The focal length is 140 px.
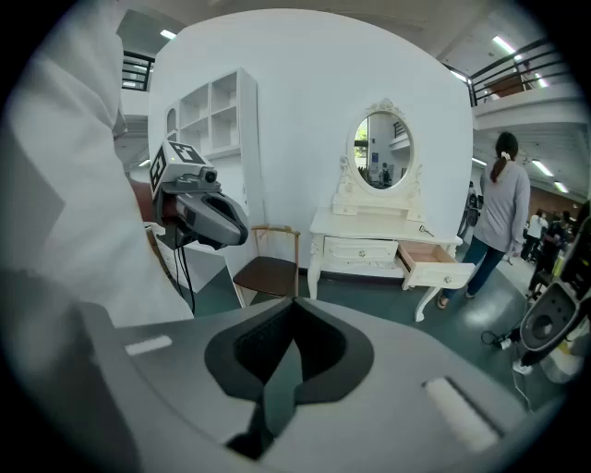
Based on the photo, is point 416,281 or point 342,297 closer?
point 416,281

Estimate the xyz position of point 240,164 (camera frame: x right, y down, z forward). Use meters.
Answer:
(-0.501, -0.626, 1.154)

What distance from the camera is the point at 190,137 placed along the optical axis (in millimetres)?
1017

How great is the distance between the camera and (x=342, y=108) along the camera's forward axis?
31.79 inches

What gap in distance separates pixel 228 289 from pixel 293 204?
3.742 ft

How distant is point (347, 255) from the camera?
74.3 cm

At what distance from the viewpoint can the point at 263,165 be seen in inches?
45.89

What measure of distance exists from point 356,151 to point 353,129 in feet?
0.556

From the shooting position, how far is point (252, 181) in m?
1.079

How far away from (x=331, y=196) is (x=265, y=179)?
1.994 feet

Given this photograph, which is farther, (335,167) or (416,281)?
(335,167)

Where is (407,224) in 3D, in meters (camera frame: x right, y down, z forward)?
(0.805, -0.065, 0.837)

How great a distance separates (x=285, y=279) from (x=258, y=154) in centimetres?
105.4

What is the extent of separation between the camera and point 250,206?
110.2 cm

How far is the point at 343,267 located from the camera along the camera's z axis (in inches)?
32.36

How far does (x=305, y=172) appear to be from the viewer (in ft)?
3.588

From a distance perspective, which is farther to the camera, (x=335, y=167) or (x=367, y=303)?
(x=367, y=303)

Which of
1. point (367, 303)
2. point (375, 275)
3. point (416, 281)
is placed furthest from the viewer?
point (375, 275)

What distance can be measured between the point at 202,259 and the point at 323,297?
135.6 cm

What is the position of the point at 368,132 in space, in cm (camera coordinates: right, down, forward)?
(55.8, -76.3, 84.7)

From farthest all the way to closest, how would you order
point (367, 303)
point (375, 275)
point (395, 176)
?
point (375, 275) > point (367, 303) > point (395, 176)

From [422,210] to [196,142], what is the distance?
212.4 cm

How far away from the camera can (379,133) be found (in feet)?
2.713
